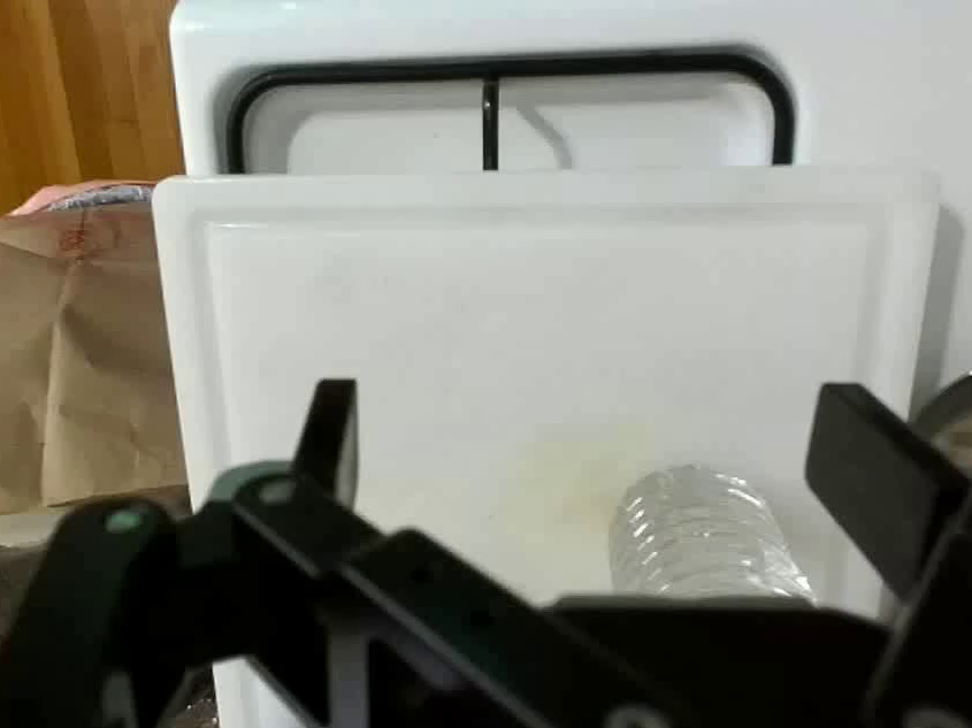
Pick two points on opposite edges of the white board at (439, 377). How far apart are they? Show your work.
Real size ≈ 28.5 cm
Edge pixels: (175, 369), (908, 392)
Size in pixels = √((908 − 175)² + (392 − 369)²) = 733 px
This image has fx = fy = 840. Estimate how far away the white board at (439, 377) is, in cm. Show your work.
Depth = focal length × real size ÷ size in pixels = 840 × 28.5 ÷ 733 = 32.7 cm
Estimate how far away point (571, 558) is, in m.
0.349
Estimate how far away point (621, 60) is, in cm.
30.8
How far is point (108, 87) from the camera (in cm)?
141.4
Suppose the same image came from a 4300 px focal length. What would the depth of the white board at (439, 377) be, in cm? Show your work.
Depth = focal length × real size ÷ size in pixels = 4300 × 28.5 ÷ 733 = 167.2 cm
